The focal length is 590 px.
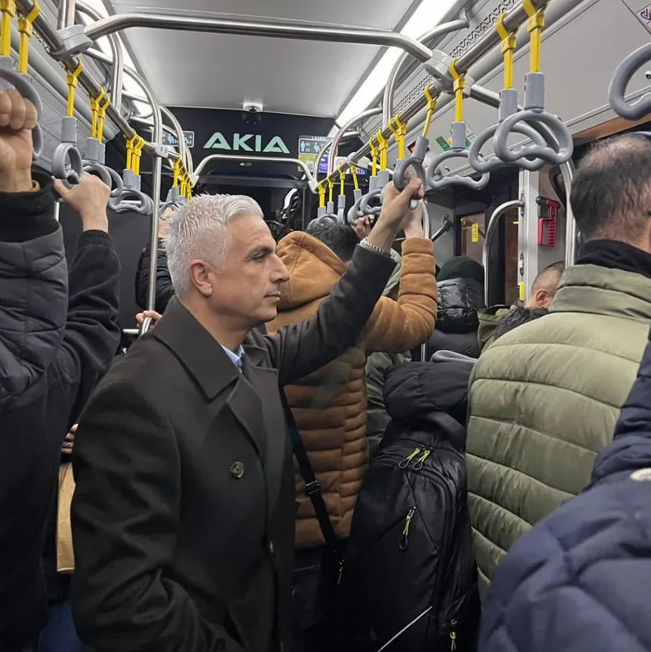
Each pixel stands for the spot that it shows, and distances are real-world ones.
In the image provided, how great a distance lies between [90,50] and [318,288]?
3.96ft

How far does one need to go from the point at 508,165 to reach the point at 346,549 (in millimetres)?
1218

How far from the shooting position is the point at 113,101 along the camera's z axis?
2102 millimetres

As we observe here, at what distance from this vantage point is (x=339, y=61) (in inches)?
183

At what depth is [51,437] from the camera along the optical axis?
49.8 inches

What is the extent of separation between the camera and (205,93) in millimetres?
5768

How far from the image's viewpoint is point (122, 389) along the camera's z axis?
1171 millimetres

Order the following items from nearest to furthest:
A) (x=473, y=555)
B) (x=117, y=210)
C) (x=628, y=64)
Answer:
(x=628, y=64)
(x=473, y=555)
(x=117, y=210)

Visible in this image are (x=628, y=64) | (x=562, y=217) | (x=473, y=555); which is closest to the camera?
(x=628, y=64)

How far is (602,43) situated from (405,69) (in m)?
2.17

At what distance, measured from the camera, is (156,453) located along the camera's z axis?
115 centimetres

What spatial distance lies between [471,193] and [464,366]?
3.22 meters

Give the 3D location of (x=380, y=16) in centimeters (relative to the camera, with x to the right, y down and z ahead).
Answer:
(35, -194, 374)

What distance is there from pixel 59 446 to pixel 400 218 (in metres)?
1.16

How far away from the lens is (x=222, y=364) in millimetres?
1332

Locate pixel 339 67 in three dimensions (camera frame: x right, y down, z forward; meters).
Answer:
(0.11, -2.08, 4.78)

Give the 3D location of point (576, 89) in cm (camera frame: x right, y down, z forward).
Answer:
(118, -111, 277)

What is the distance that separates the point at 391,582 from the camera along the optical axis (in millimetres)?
1696

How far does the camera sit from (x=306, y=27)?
1.83 m

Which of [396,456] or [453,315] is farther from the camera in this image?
[453,315]

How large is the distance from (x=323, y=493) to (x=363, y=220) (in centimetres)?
127

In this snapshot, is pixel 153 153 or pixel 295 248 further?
pixel 153 153

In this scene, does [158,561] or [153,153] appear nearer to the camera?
[158,561]
